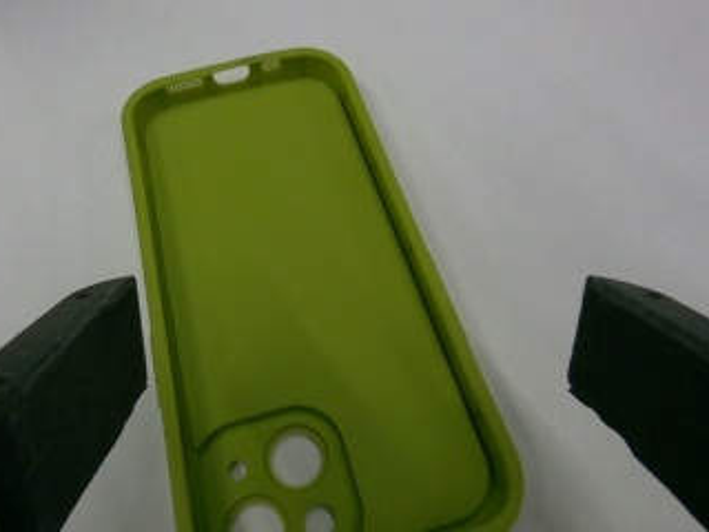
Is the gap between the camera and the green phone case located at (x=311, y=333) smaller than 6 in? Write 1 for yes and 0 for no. 1
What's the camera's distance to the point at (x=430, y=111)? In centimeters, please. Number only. 17.0
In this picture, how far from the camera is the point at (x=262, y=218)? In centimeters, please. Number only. 14.6
